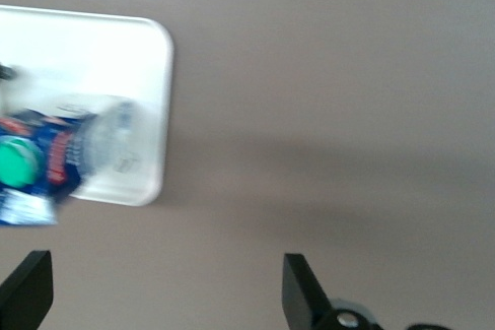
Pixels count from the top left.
For someone facing the lens head-on, which arm, right or left, would have to reach across their body to touch the round green cap near <10, 159>?
1. right 2. left
2
In standard image coordinates, is the x value of the round green cap near <10, 159> greater than half the image width?
1. no 2. yes
1
